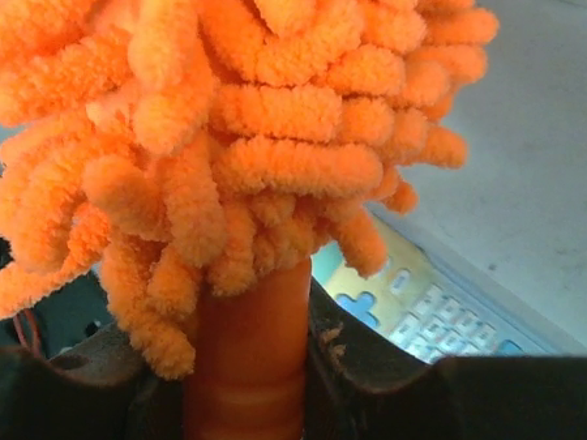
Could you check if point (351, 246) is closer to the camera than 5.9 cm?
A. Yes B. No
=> B.
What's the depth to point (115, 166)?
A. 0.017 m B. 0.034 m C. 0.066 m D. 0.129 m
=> C.
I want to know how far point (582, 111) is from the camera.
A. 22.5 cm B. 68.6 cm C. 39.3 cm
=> A.
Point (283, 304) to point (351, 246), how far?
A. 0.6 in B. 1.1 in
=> A.
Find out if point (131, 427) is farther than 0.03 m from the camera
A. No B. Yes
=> B.
